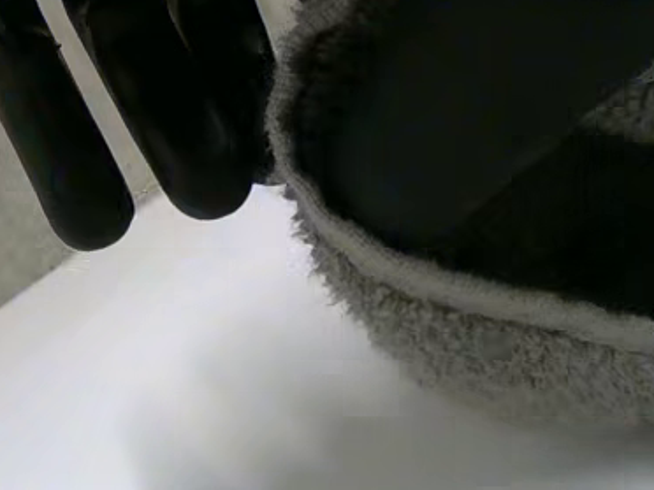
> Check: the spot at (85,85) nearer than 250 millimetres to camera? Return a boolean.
false
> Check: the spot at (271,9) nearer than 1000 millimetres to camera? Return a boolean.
true
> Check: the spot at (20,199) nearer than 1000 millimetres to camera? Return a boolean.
true
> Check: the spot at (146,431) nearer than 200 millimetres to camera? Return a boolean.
false
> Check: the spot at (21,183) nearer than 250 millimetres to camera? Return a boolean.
false
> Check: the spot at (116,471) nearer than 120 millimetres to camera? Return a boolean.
false
